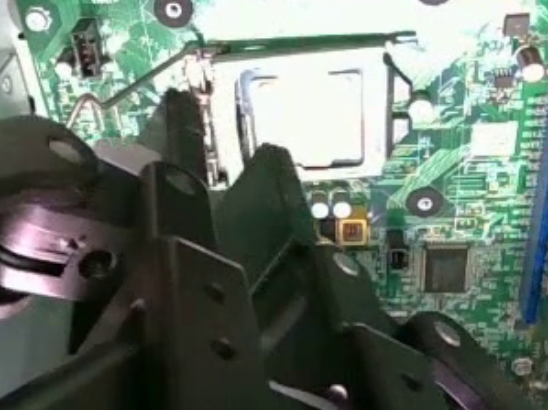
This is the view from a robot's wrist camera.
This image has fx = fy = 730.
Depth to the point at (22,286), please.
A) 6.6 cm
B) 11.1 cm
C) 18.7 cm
B) 11.1 cm

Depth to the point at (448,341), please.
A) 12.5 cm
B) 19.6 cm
A) 12.5 cm

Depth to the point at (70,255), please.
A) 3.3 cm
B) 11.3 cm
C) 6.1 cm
B) 11.3 cm

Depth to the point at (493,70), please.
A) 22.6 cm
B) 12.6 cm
A) 22.6 cm

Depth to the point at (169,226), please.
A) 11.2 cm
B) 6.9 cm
A) 11.2 cm

